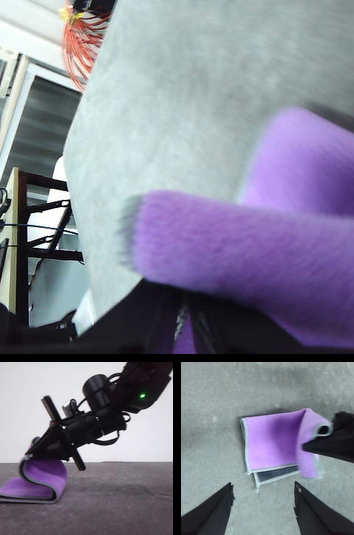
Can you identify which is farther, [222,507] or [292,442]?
[292,442]

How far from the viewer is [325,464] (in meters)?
0.366

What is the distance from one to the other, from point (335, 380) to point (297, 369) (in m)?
0.108

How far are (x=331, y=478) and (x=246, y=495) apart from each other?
0.652ft

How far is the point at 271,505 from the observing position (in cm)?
30.4

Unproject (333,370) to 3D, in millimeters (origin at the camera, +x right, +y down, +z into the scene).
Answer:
(160, -190, 405)

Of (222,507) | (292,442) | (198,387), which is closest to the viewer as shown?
(222,507)

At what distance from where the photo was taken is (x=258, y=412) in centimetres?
31.3

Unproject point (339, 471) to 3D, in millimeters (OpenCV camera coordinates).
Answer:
(165, 51, 380)

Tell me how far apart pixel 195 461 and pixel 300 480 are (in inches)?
7.94

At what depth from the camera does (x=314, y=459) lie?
23.8 centimetres

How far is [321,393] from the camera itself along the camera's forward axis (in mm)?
381

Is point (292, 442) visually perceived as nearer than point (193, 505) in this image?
No

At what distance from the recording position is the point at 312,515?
0.088 m

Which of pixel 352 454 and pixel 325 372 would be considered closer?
pixel 352 454

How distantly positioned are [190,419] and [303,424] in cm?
18.0

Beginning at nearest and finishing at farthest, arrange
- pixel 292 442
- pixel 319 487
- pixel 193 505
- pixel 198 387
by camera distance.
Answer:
pixel 193 505 → pixel 198 387 → pixel 292 442 → pixel 319 487

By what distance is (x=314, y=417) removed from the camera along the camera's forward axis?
0.777 ft

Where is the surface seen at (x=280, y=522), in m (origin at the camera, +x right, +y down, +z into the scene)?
(0.024, 0.138, 0.308)

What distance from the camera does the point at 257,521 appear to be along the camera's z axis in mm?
291

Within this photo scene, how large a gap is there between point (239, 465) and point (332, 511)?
218mm

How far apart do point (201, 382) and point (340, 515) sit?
0.941 ft

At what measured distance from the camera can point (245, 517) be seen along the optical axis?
28.3cm
